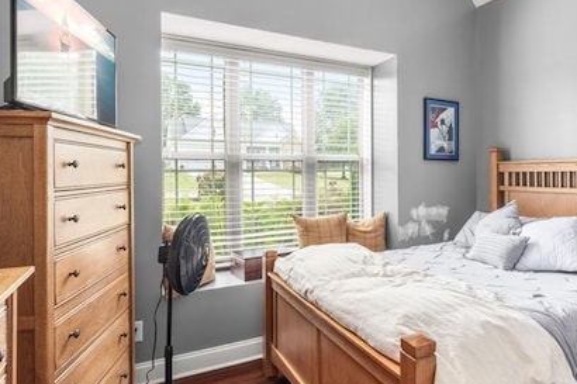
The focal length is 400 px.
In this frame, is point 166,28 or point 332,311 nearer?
point 332,311

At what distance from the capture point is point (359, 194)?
3627mm

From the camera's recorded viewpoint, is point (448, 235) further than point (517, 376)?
Yes

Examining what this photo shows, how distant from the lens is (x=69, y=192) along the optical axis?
1.65m

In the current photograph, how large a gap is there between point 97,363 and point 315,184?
6.63 feet

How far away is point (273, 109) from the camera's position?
3270 millimetres

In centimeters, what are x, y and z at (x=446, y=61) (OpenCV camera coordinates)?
(145, -120, 338)

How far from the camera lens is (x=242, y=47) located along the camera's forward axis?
3131 millimetres

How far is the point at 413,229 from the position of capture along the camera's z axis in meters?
3.33

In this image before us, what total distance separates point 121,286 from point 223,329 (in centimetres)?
87

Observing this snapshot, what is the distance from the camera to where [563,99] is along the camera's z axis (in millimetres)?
2740

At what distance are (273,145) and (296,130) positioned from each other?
0.79 feet

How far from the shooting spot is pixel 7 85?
1602 mm

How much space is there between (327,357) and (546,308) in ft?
3.17

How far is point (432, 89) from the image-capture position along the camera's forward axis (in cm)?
334

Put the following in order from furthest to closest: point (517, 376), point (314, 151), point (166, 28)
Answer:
point (314, 151), point (166, 28), point (517, 376)

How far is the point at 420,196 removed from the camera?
11.0ft

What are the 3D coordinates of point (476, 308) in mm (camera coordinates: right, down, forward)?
(704, 436, 1405)

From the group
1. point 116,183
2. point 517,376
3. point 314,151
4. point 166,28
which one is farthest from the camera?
point 314,151

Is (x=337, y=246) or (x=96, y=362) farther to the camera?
(x=337, y=246)

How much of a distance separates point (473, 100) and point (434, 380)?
3054 millimetres

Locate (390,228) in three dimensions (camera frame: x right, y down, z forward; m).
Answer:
(0.90, 0.31, 3.34)

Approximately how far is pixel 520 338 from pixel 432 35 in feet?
9.25
